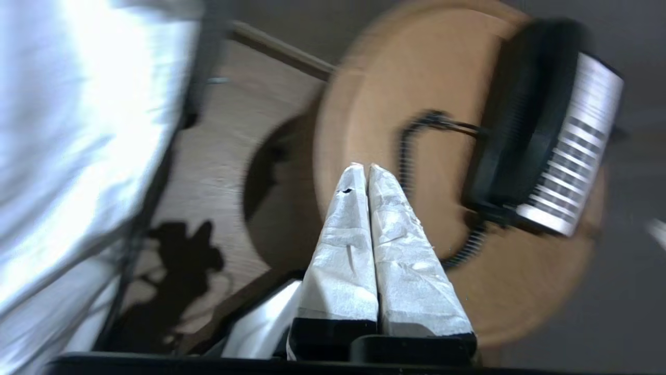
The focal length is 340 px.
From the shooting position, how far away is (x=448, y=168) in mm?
396

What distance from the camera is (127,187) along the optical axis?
0.293m

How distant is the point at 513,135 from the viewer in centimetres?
36.9

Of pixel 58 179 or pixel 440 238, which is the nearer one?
pixel 58 179

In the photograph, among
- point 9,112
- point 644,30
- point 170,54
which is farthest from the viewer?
point 644,30

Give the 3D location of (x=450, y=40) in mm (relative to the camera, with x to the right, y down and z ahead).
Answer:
(131, -179, 400)

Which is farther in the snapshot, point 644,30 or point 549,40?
point 644,30

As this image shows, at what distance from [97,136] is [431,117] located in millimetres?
319

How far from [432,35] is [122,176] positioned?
34.9 centimetres

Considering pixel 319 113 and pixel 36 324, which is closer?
pixel 36 324

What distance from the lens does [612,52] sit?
581mm

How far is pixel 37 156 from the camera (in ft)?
0.698

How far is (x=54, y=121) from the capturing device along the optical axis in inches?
8.59

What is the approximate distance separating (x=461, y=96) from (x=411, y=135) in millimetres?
86

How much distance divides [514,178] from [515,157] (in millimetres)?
22

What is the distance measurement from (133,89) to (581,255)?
552mm

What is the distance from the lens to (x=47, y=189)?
0.229 m

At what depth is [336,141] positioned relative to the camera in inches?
13.57

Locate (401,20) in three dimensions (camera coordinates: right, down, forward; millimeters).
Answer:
(70, -191, 375)

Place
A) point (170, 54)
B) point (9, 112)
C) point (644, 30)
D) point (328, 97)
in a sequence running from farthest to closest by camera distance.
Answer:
point (644, 30), point (328, 97), point (170, 54), point (9, 112)

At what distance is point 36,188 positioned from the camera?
220 mm

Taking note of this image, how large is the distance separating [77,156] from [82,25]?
8.9 cm

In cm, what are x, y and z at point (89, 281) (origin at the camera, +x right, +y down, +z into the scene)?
(-23.3, 8.2, 31.7)
